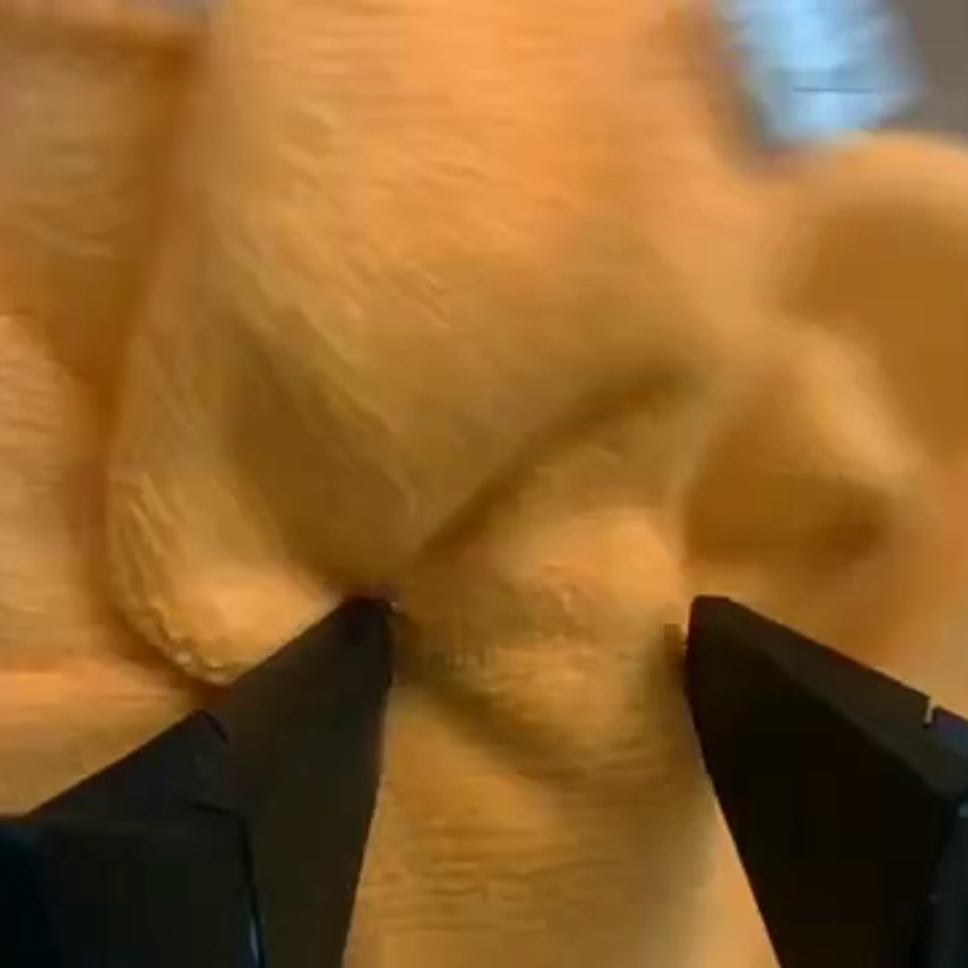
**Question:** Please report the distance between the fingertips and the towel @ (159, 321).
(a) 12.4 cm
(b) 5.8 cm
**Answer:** b

